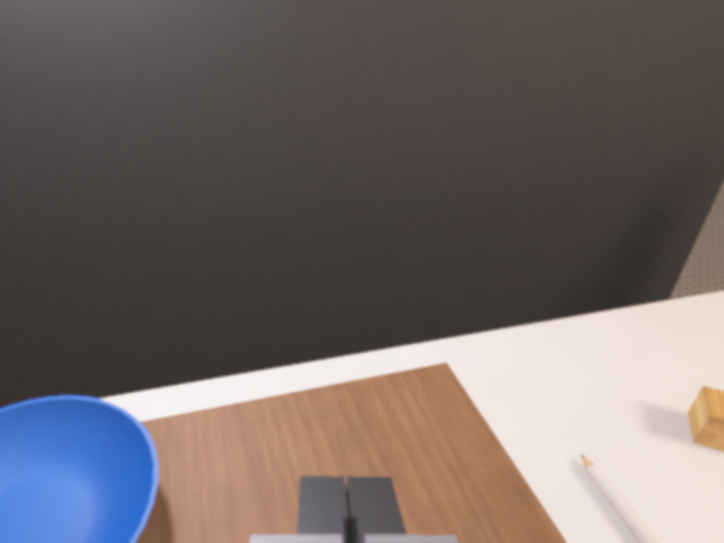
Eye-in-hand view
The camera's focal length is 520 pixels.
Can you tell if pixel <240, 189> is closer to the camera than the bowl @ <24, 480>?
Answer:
no
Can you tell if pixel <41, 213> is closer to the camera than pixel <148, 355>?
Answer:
yes
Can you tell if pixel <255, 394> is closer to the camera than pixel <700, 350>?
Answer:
yes
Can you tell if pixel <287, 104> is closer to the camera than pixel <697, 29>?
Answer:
yes
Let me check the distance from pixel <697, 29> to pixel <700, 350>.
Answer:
roughly 17.0 inches
